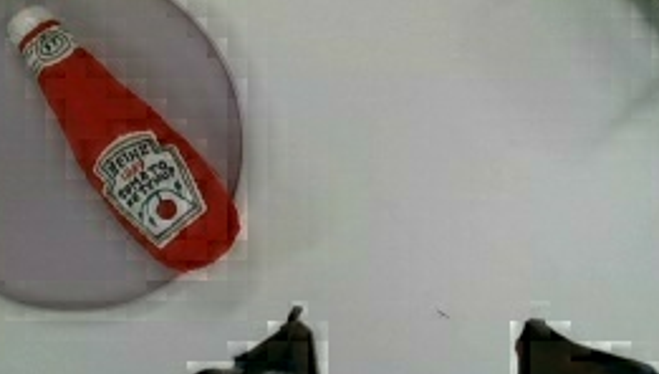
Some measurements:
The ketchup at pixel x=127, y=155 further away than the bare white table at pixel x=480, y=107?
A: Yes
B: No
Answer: B
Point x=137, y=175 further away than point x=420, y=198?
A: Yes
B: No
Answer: B
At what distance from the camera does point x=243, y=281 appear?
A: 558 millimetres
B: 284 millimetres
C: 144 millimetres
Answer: A
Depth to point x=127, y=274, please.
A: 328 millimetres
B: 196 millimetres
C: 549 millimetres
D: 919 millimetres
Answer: C
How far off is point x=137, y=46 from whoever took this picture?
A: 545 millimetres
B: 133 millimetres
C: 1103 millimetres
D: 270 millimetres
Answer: A
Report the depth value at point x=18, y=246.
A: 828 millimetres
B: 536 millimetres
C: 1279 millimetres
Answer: B
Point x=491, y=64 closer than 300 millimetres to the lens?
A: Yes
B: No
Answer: B
